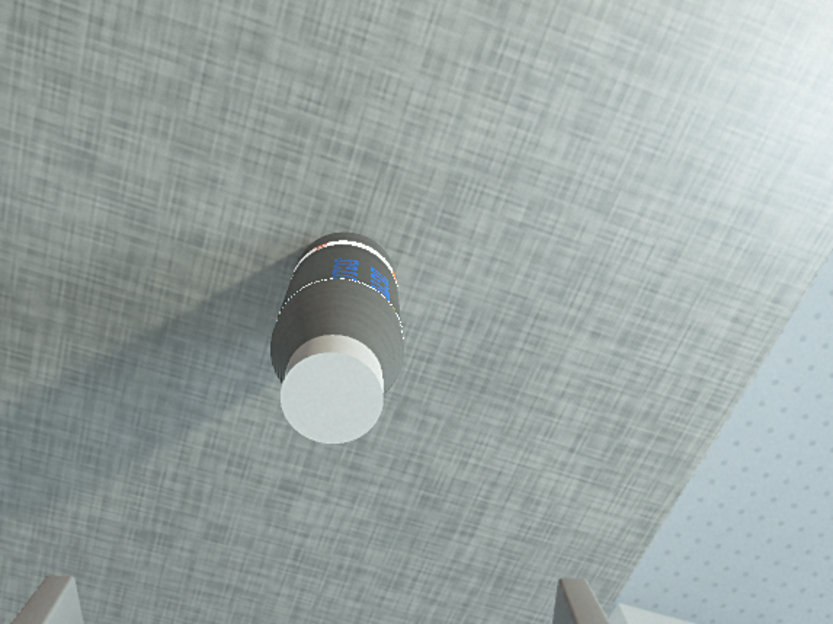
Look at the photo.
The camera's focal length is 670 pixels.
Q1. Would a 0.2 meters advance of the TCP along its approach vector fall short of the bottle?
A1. No.

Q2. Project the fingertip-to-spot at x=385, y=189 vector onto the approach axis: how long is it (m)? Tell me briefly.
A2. Around 0.185 meters forward.

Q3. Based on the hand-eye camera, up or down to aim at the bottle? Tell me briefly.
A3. Up, as the camera sees it.

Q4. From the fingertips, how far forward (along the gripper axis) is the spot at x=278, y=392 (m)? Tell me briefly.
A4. 0.187 meters or so.

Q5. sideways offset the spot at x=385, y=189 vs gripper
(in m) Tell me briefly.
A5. For the spot at x=385, y=189: 0.016 meters to the right.

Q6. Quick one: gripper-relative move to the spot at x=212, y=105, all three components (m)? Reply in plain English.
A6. 0.053 meters to the left, 0.080 meters up and 0.184 meters forward from the fingertips.

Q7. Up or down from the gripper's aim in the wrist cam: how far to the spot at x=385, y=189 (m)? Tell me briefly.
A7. I'd say 0.047 meters up.

